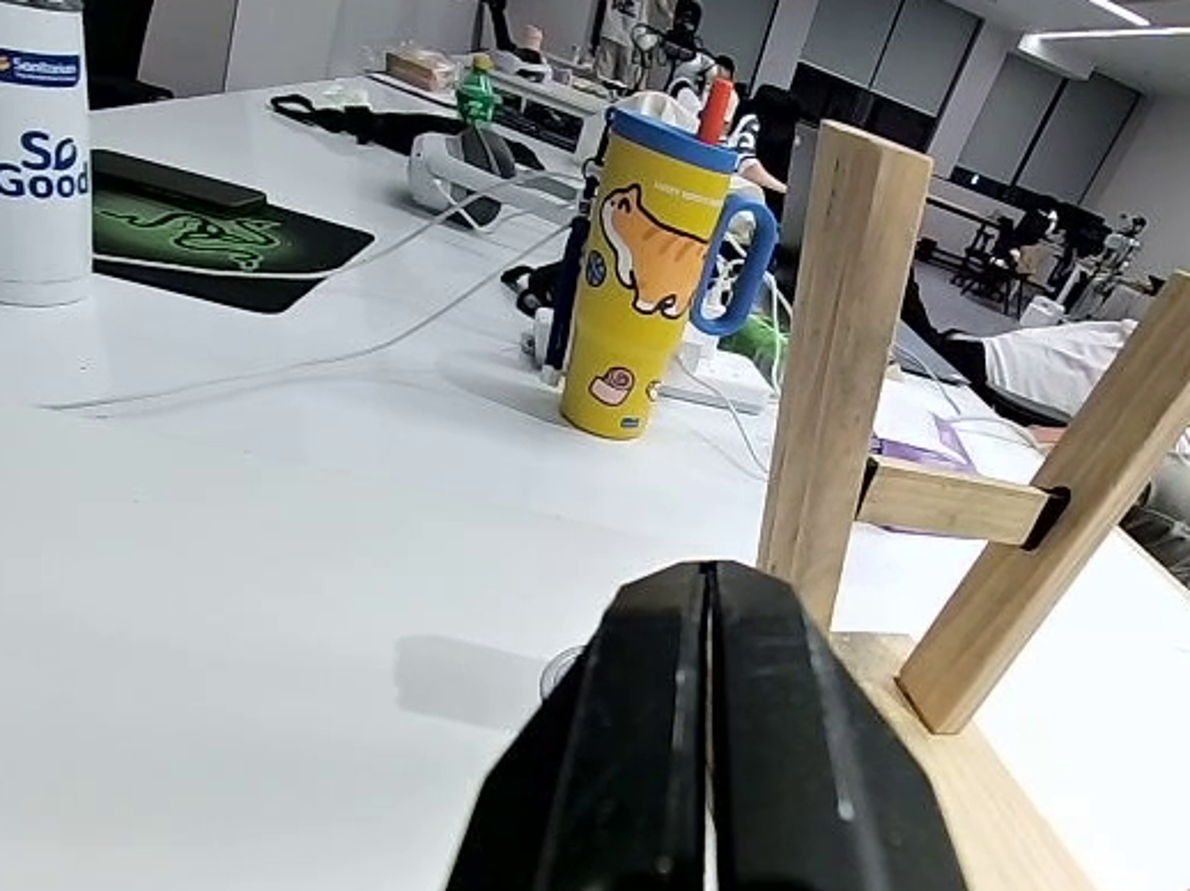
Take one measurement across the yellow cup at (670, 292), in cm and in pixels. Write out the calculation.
Physical span ≈ 19.7 cm
Edges: (644, 428), (699, 144)
Span in the image = √((699 - 644)² + (428 - 144)²) = 289 px
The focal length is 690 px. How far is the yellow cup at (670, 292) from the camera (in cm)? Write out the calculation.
Distance from the camera = focal length · physical span / span in the image = 690 · 19.7 / 289 = 47.0 cm
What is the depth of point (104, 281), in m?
0.478
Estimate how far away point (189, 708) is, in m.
0.243
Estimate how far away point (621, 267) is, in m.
0.456
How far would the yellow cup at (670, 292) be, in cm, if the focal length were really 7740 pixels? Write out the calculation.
Distance from the camera = focal length · physical span / span in the image = 7740 · 19.7 / 289 = 527.6 cm
